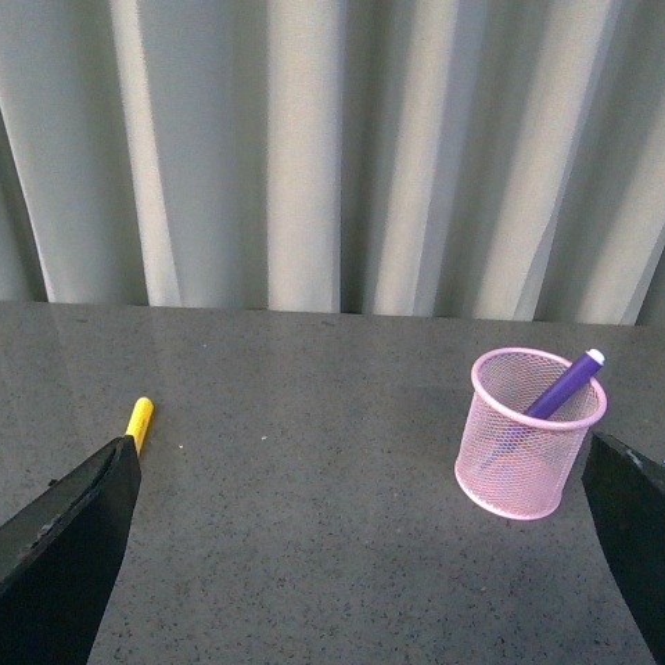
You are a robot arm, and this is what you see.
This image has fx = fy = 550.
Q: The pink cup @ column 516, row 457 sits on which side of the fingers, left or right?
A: Should be right.
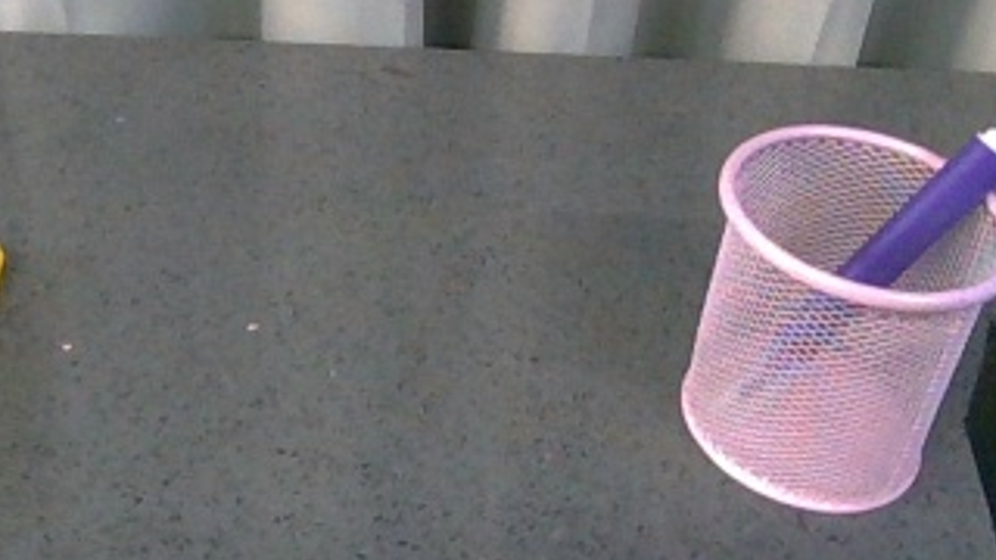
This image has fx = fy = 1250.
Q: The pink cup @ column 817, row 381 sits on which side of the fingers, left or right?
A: Should be right.
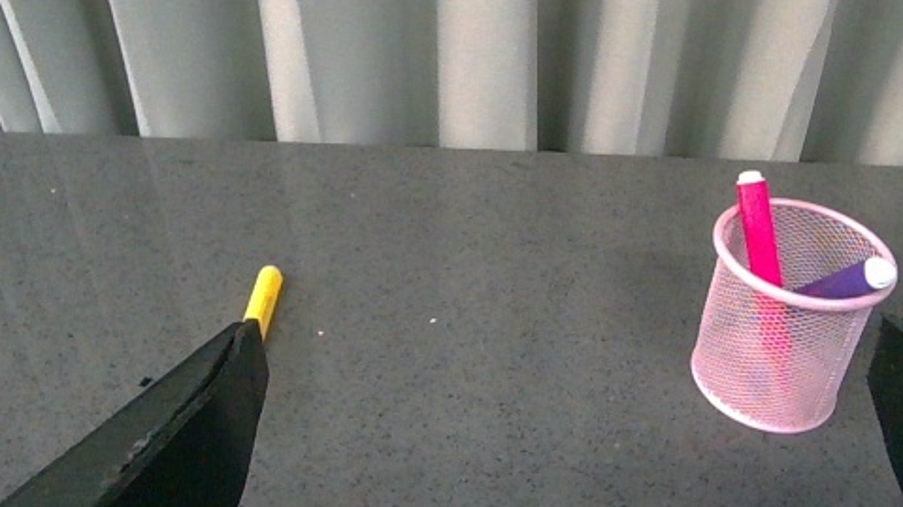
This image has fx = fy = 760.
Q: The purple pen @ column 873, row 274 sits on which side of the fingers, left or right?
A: Should be right.
